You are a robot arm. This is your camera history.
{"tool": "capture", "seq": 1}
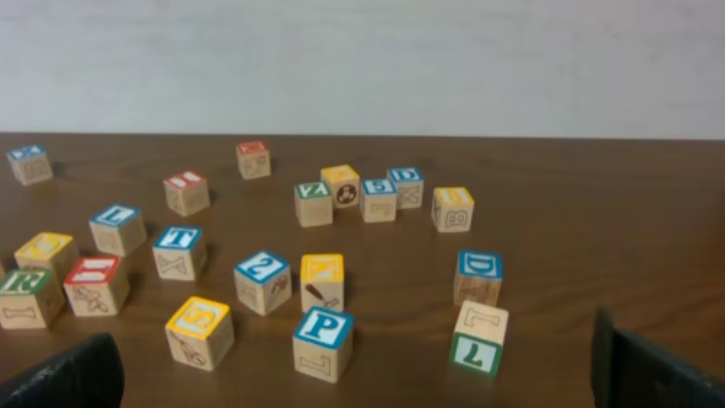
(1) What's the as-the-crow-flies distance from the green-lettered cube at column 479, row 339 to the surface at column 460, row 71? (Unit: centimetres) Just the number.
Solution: 39.3
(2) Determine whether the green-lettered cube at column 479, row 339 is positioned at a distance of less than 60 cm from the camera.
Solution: yes
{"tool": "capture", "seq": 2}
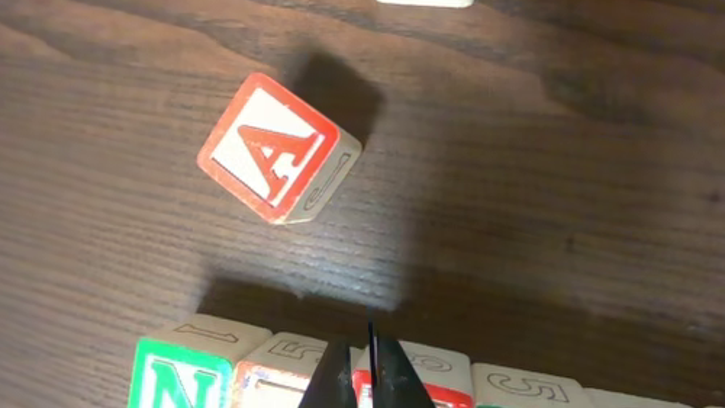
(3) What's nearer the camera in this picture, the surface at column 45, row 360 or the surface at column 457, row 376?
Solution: surface at column 457, row 376
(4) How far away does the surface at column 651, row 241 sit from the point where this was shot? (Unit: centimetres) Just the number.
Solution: 13.1
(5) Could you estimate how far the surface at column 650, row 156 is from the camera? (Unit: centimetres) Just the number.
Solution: 13.1
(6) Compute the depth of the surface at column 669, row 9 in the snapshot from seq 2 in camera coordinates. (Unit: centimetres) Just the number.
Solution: 13.1
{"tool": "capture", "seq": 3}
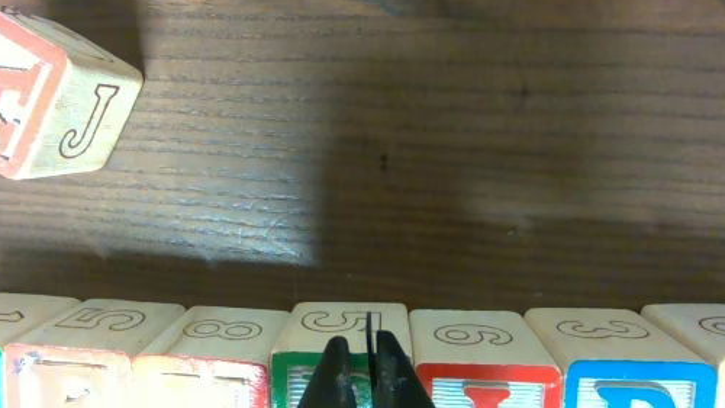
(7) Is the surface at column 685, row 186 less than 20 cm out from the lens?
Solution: yes
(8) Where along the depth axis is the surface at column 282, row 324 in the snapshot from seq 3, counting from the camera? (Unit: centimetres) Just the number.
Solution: 11.8
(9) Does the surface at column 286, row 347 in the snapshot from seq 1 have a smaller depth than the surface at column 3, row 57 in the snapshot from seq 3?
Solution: no
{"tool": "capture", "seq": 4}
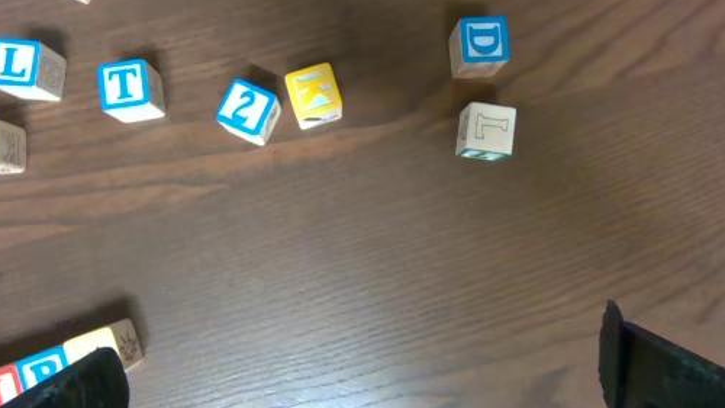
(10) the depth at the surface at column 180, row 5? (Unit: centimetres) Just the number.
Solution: 32.7
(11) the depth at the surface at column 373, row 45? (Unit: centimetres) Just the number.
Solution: 33.4
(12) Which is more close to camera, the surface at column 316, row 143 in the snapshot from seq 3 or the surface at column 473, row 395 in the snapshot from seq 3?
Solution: surface at column 473, row 395 in the snapshot from seq 3
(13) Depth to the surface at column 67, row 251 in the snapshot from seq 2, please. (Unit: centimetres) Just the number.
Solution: 16.7
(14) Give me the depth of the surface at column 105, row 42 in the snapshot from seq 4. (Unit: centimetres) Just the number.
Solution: 32.2
